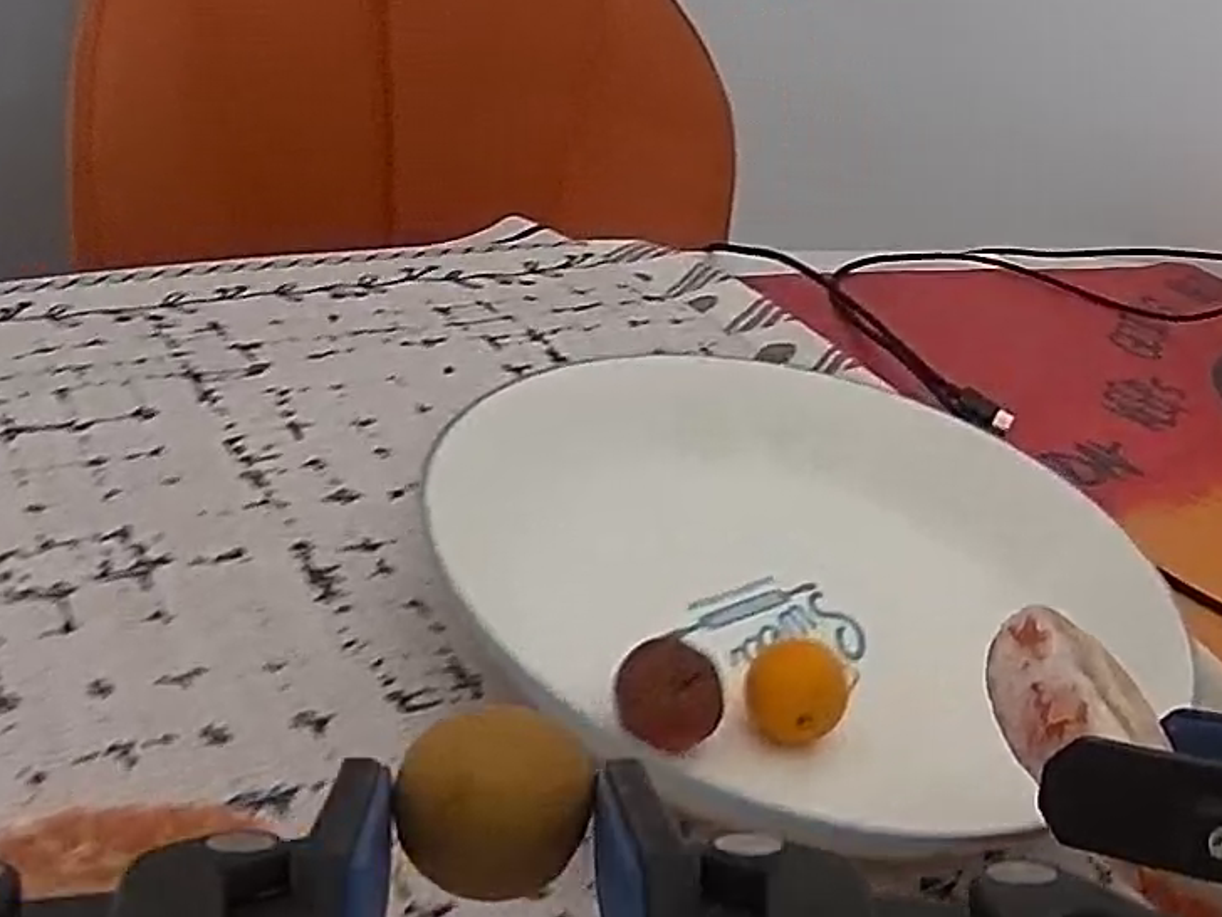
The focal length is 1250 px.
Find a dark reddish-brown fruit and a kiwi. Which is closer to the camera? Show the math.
Dark reddish-brown fruit: pixel (670, 694), depth: about 27.6 cm
Kiwi: pixel (494, 800), depth: about 14.3 cm
Depths: 14.3 < 27.6
Closer to the camera: kiwi
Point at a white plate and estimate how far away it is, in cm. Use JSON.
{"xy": [680, 447], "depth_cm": 37.9}
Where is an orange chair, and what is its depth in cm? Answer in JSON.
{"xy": [395, 61], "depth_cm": 80.1}
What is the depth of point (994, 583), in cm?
35.2
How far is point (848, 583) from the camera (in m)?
0.357
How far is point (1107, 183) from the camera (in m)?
0.900
